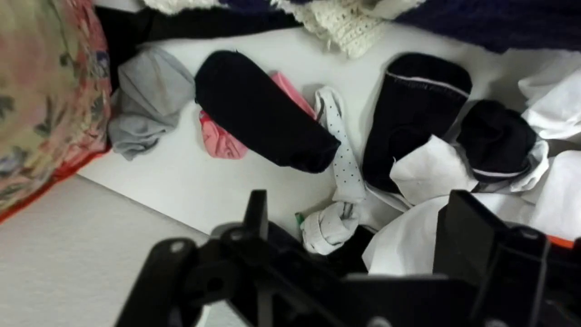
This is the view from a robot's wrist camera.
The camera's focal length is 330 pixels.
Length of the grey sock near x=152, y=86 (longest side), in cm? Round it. Roughly 13 centimetres.
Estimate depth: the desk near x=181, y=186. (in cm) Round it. 46 centimetres or so.
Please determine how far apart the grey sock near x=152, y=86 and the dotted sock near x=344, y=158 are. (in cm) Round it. It's about 22 centimetres.
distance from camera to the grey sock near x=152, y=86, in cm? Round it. 34 centimetres from the camera.
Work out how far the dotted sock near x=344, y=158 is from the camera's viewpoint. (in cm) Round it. Roughly 38 centimetres.
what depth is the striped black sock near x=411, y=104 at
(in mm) The camera is 348 millimetres from the striped black sock near x=411, y=104.
